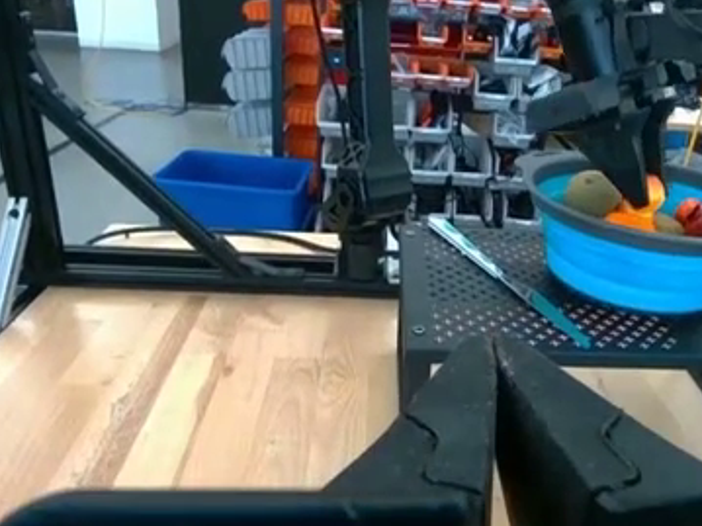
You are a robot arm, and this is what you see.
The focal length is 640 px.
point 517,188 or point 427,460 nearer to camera Point 427,460.
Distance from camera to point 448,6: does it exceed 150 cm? Yes.
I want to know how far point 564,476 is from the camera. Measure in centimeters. 6 cm.
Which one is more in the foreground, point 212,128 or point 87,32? Point 212,128.
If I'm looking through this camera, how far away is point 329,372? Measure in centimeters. 63 cm.
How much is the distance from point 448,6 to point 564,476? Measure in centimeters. 232 cm.
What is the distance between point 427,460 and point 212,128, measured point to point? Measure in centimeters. 431 cm.
